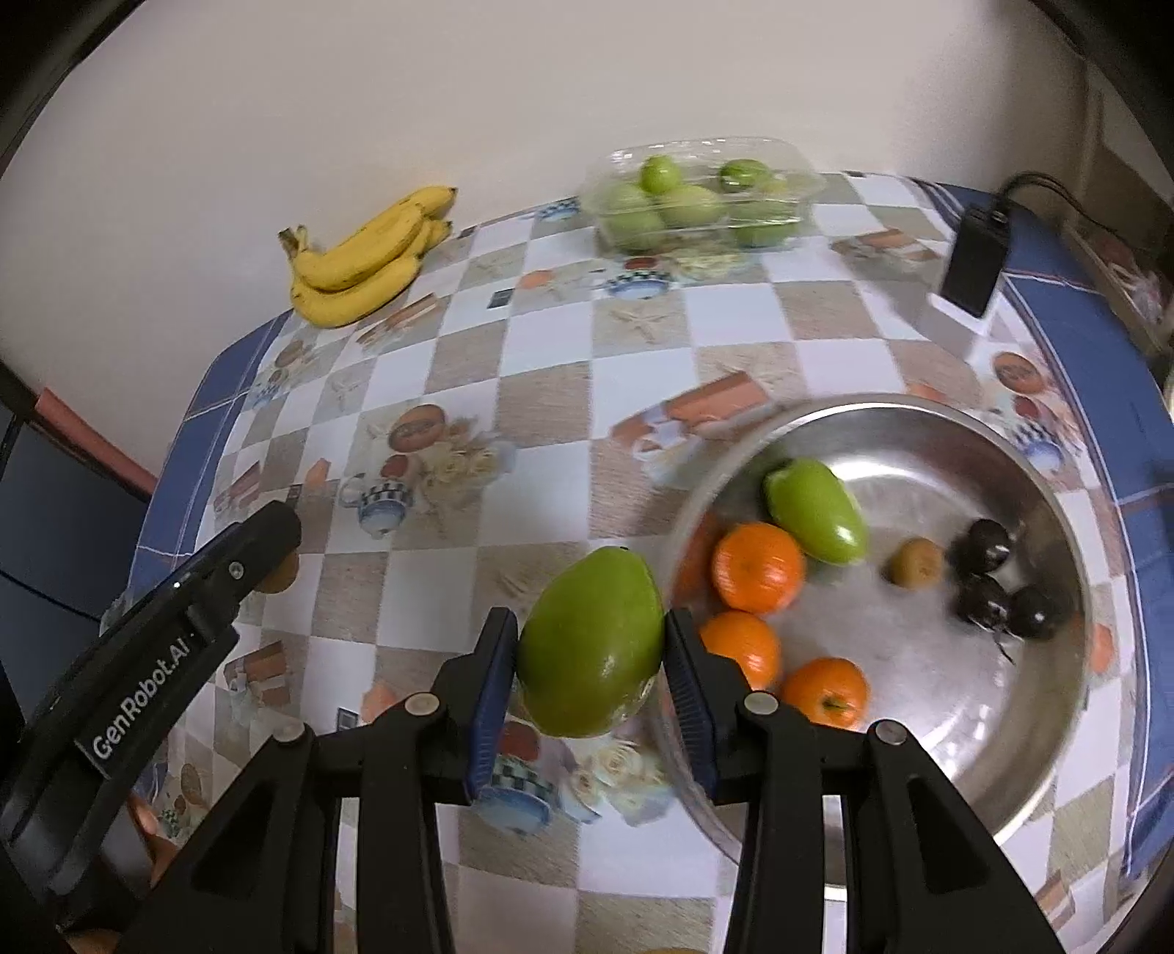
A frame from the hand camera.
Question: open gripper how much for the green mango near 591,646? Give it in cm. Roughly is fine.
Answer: ~4 cm

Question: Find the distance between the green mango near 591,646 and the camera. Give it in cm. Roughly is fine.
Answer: ~10 cm

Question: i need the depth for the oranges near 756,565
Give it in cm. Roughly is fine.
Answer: ~18 cm

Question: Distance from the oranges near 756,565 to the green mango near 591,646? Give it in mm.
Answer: ~101 mm

